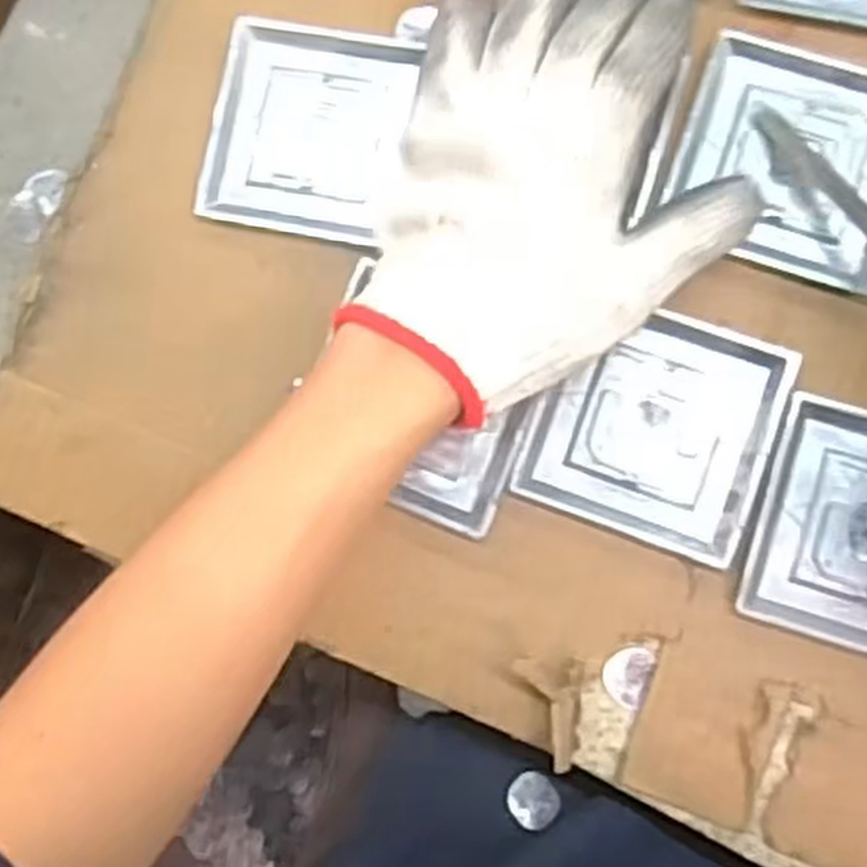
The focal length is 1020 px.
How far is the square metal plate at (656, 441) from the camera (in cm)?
41.2
